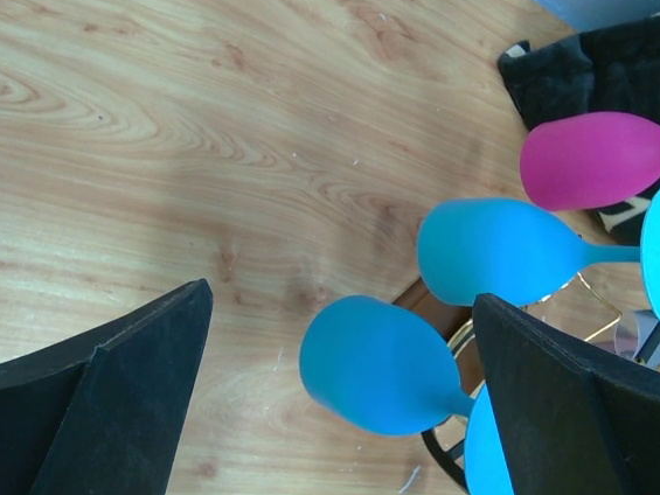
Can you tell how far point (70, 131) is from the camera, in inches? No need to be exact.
~13in
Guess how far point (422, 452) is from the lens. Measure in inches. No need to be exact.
~19in
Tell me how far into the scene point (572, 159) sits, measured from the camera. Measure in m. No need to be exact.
~0.35m
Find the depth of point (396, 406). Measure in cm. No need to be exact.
~26cm
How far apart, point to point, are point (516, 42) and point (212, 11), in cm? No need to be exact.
~38cm
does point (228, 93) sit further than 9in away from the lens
Yes
